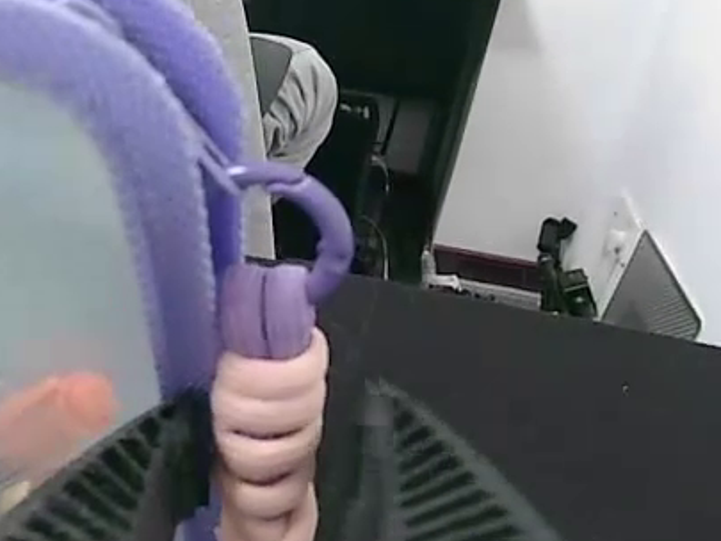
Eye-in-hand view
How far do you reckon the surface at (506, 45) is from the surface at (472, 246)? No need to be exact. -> approx. 440 millimeters
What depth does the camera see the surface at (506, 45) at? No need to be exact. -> approx. 1588 millimeters
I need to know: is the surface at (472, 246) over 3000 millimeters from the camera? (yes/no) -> no
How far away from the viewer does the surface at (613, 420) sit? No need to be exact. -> approx. 333 millimeters
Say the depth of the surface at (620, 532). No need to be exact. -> approx. 287 millimeters
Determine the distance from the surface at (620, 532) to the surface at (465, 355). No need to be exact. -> approx. 94 millimeters
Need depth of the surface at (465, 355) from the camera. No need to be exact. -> approx. 351 millimeters
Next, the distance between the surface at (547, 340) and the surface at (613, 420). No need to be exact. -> approx. 50 millimeters
